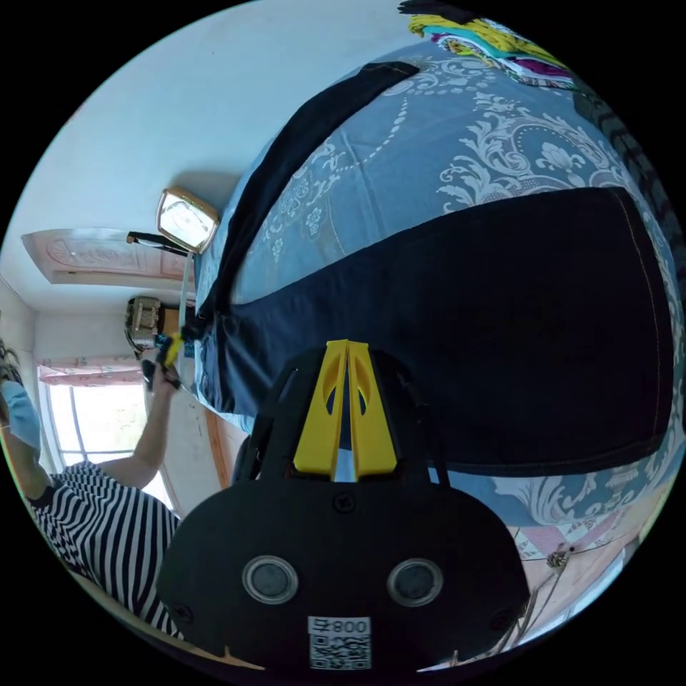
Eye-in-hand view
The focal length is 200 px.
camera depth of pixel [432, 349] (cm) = 17
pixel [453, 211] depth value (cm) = 16
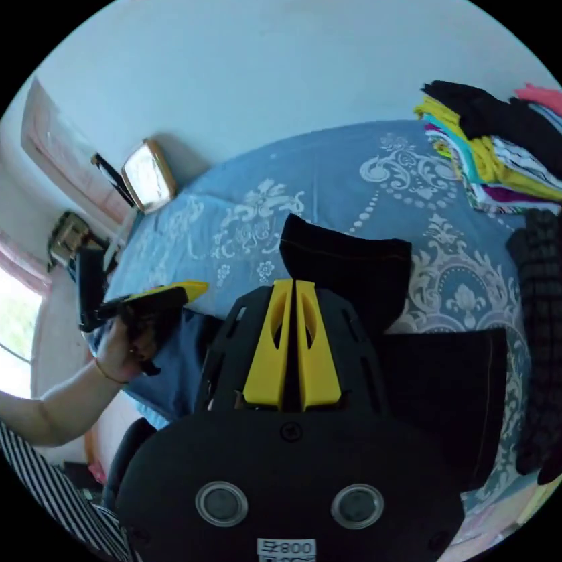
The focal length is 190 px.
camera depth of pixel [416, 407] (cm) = 16
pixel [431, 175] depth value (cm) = 31
